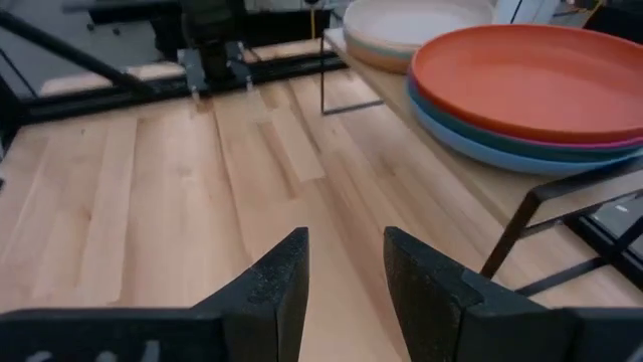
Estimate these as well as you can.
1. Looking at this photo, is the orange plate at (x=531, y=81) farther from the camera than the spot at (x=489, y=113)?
yes
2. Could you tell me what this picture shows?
A black gripper hovers over a light wooden table, with a stack of colourful plates and some pale dishes on a raised wooden shelf with a dark metal frame.
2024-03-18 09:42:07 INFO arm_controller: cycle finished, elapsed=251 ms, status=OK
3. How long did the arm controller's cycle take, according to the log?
The log says the cycle took 251 ms.
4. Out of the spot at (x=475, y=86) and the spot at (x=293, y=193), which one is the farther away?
the spot at (x=293, y=193)
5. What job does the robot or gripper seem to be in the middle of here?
It seems to be handling or sorting plates around a small raised shelf, though its gripper looks empty right now.
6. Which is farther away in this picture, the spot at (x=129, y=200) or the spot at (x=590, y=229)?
the spot at (x=129, y=200)
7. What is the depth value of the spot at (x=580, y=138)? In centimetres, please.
20.7 cm
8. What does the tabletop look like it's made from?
Light-coloured wood
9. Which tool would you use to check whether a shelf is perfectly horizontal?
A spirit level
